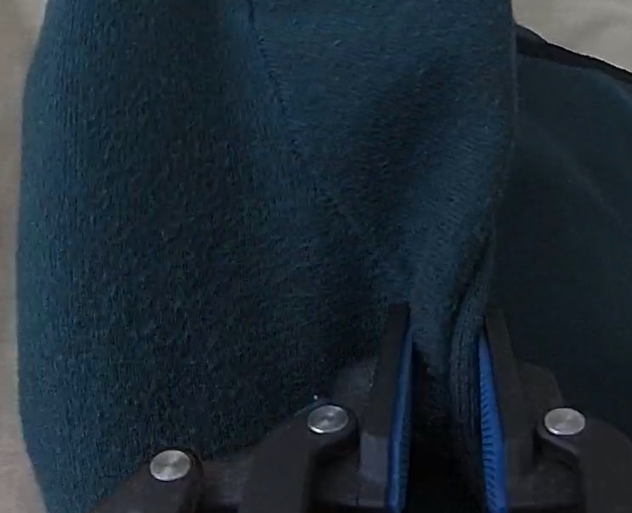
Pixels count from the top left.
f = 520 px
Camera-to-spot at pixel (521,299) range?
=> 0.193 m.
If I'm looking through this camera, how far away is the spot at pixel (308,39)?
=> It's about 0.151 m away.
Give me the depth of the spot at pixel (48,390).
=> The spot at pixel (48,390) sits about 0.116 m away.
How far away from the viewer does the spot at pixel (342,220) sit?
=> It's roughly 0.138 m from the lens.
What's the camera depth reading for the spot at pixel (317,316)?
=> Approximately 0.132 m.
How far does the spot at pixel (161,68) lie from the point of view of this shot?
=> 0.134 m, roughly.
